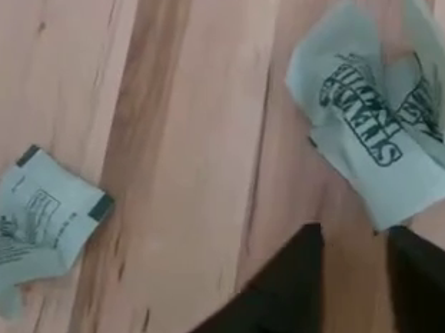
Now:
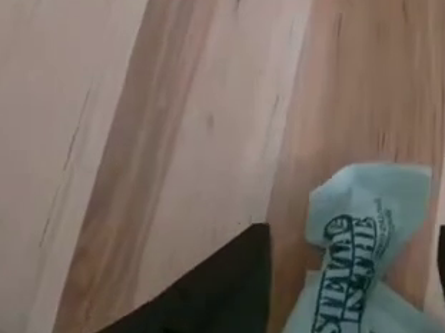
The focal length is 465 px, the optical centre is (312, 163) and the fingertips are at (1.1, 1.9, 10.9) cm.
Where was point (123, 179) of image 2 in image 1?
[153, 31]
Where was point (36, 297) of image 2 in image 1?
[92, 129]
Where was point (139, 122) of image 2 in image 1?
out of view
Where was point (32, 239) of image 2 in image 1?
[86, 87]
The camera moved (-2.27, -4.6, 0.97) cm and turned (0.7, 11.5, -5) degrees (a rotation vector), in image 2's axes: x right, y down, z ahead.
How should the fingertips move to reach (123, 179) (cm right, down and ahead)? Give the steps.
Match in image 1: (153, 31)
Lens distortion: small
Corrected for the turn = (153, 31) rotated by (-0.7, -11.5, 5) degrees = (54, 6)
Shift in y = 6 - 179 = -173 px
Pixels from centre = 6 - 163 = -157 px
Depth = (focal length * move down - pixels from centre * move ahead) / shift = (465 * (-4.6) - (-157) * 0.97) / (-173) = (-2139 - (-152.29)) / (-173) = -1986.71 / (-173) = 11.5 cm
Right of the camera = (x - centre x) * depth / focal length = (123 - 312) * 11.5 / 465 = -4.7 cm
Down from the camera = (y - centre y) * depth / focal length = (179 - 163) * 11.5 / 465 = 0.4 cm
From the fingertips = (right, down, depth) - fingertips = (-4.7, 0.4, 11.5) - (1.1, 1.9, 10.9) = (-5.8, -1.5, 0.6) cm
Between the fingers? no
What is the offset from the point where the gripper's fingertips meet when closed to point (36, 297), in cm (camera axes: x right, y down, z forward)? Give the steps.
Match in image 1: (92, 129)
Lens distortion: small
Corrected for the turn = (92, 129) rotated by (-0.7, -11.5, 5) degrees = (-31, 105)
Shift in y = 105 - 297 = -192 px
Pixels from centre = 105 - 163 = -58 px
Depth = (focal length * move down - pixels from centre * move ahead) / shift = (465 * (-4.6) - (-58) * 0.97) / (-192) = (-2139 - (-56.26)) / (-192) = -2082.74 / (-192) = 10.8 cm
Right of the camera = (x - centre x) * depth / focal length = (36 - 312) * 10.8 / 465 = -6.4 cm
Down from the camera = (y - centre y) * depth / focal length = (297 - 163) * 10.8 / 465 = 3.1 cm
From the fingertips = (right, down, depth) - fingertips = (-6.4, 3.1, 10.8) - (1.1, 1.9, 10.9) = (-7.5, 1.2, -0.1) cm
Between the fingers? no
